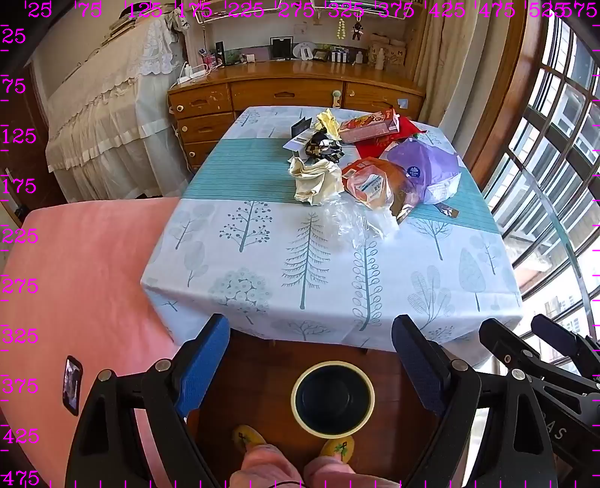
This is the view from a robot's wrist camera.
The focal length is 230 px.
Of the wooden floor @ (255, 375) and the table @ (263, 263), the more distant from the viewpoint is the wooden floor.
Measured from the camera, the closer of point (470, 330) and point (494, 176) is point (470, 330).
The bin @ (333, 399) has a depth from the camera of 790mm.
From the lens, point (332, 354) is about 902mm away.
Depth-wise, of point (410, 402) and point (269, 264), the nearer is point (269, 264).
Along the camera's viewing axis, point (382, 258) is 338mm out.
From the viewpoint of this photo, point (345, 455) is 620mm away.
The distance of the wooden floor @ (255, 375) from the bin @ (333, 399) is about 328mm.
